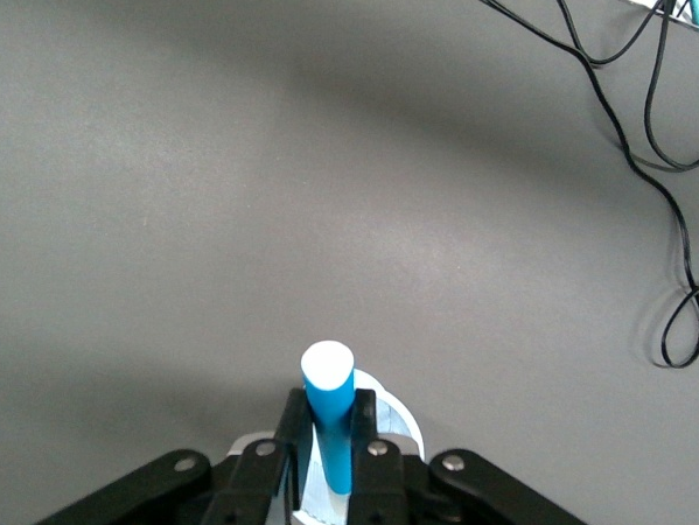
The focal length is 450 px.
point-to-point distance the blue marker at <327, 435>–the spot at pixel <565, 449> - 0.31 m
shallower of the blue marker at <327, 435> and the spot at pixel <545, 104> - the blue marker at <327, 435>
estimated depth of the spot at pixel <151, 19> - 0.38 m
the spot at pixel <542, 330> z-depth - 0.39 m
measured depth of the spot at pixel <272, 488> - 0.10 m
